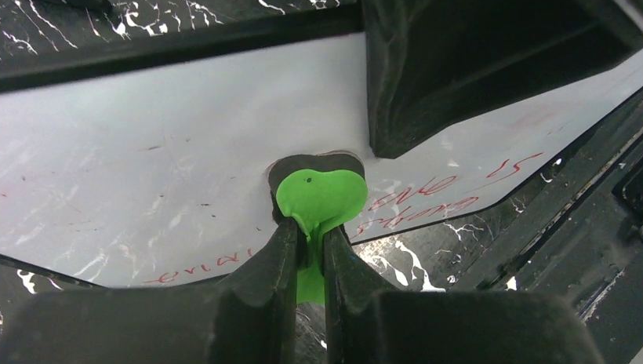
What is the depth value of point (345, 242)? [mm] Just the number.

112

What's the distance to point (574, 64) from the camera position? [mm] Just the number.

83

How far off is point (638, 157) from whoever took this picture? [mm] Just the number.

310

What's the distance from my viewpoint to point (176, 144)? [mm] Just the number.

105

